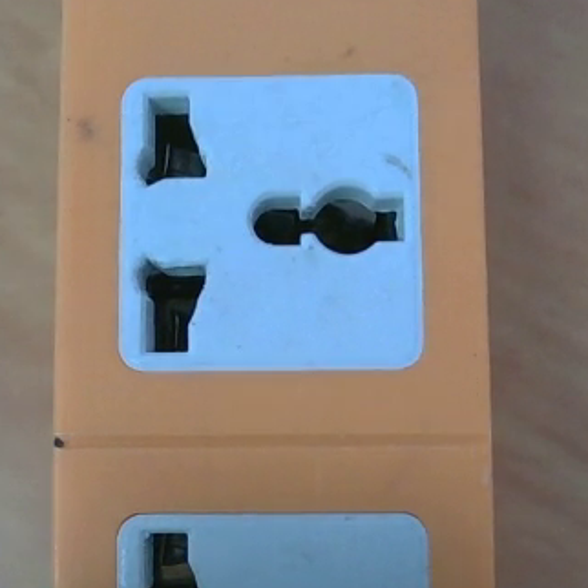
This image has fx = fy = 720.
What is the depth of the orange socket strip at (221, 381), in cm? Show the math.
Actual size: about 4.7 cm
Opposite edges: (57, 381), (488, 381)
Size in the image = 488 - 57 = 431 px
Distance = focal length * actual size / size in the image = 720 * 4.7 / 431 = 7.9 cm
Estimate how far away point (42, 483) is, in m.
0.11
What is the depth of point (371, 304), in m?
0.08
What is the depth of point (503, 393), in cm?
11.2
